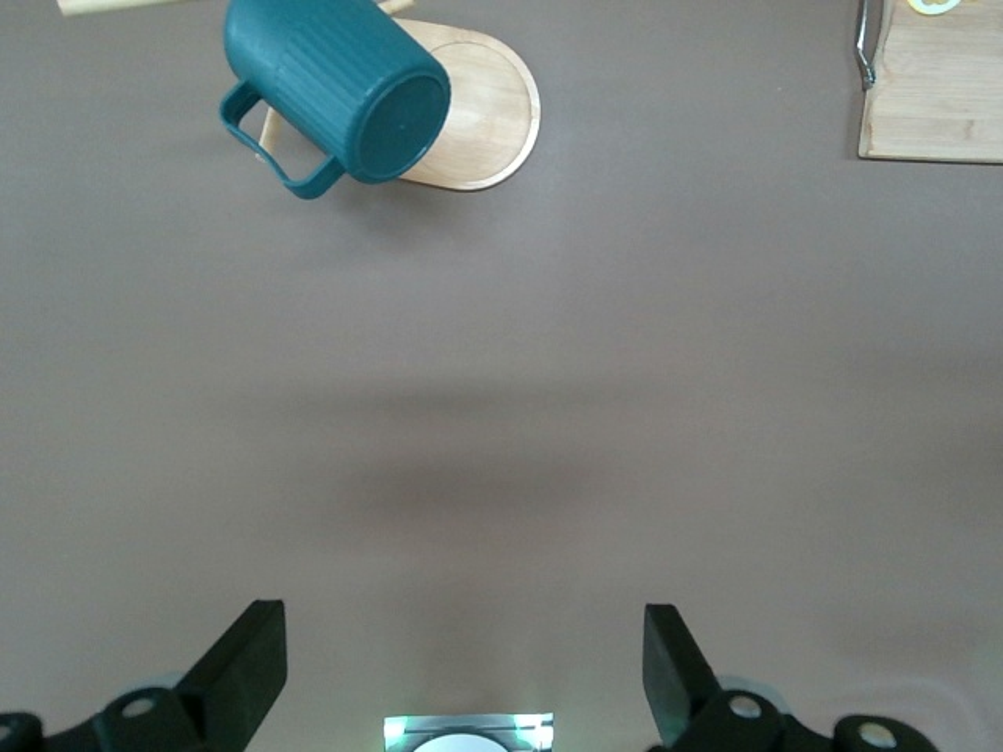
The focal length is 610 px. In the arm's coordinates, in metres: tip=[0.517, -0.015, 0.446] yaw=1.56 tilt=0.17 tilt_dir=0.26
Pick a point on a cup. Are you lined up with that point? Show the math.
Cup: pixel (333, 63)
Going straight down, the gripper lands at: (474, 331)
Error right in the picture: about -0.063 m
Error up in the picture: about 0.180 m
Picture right, in the arm's axes = (cos(yaw), sin(yaw)) = (cos(1.56), sin(1.56)) = (0.011, 1.000)
Picture up, in the arm's axes = (-sin(yaw), cos(yaw)) = (-1.000, 0.011)
Move = error right * picture right + error up * picture up = -0.063 * (0.011, 1.000) + 0.180 * (-1.000, 0.011) = (-0.181, -0.061) m
Target = tip + move = (0.517, -0.015) + (-0.181, -0.061) = (0.336, -0.076) m
Distance to move = sqrt((-0.181)^2 + (-0.061)^2) = 0.191 m
Lined up (within 0.02 m)? 0.191 >= 0.02, so no
